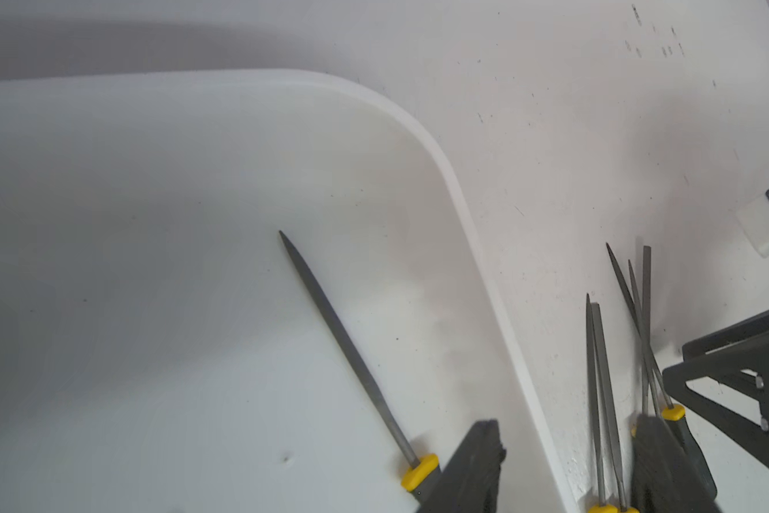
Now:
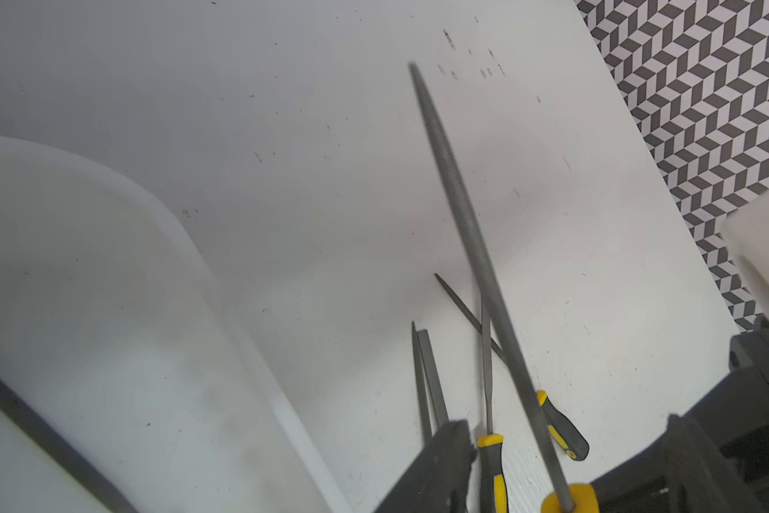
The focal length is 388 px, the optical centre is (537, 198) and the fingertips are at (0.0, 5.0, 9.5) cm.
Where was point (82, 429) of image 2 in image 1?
[358, 330]
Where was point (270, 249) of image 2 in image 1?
[481, 202]
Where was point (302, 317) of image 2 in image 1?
[501, 269]
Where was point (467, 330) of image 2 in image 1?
[625, 314]
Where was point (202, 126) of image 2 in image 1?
[439, 85]
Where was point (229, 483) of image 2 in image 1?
[446, 405]
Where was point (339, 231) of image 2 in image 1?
[532, 194]
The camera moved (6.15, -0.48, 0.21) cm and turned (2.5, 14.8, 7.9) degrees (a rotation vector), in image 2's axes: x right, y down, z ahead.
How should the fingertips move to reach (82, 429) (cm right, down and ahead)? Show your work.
In image 1: (358, 330)
Lens distortion: small
Corrected for the turn = (358, 330) rotated by (-2.5, -14.8, -7.9) degrees = (238, 410)
Shift in x = 238 - 82 = 156 px
Pixels from centre = 238 - 537 = -299 px
Depth = (focal length * move right - pixels from centre * move ahead) / shift = (388 * 6.15 - (-299) * 0.21) / 156 = (2386.2 - (-62.79)) / 156 = 2448.99 / 156 = 15.7 cm
Right of the camera: about -18.6 cm
Down from the camera: about 8.7 cm
Offset = (right, down, depth) - fingertips = (-18.6, 8.7, 15.7) - (0.0, 5.0, 9.5) = (-18.6, 3.7, 6.2) cm
Is that point where the fingertips would close? no
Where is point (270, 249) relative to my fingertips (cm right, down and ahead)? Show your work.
In image 1: (481, 202)
Lens distortion: small
Corrected for the turn = (481, 202) rotated by (-2.5, -14.8, -7.9) degrees = (375, 235)
Shift in x = 375 - 270 = 105 px
Pixels from centre = 375 - 537 = -162 px
Depth = (focal length * move right - pixels from centre * move ahead) / shift = (388 * 6.15 - (-162) * 0.21) / 105 = (2386.2 - (-34.02)) / 105 = 2420.22 / 105 = 23.0 cm
Right of the camera: about -16.0 cm
Down from the camera: about 2.9 cm
Offset = (right, down, depth) - fingertips = (-16.0, 2.9, 23.0) - (0.0, 5.0, 9.5) = (-16.0, -2.1, 13.5) cm
Is that point where the fingertips would close? no
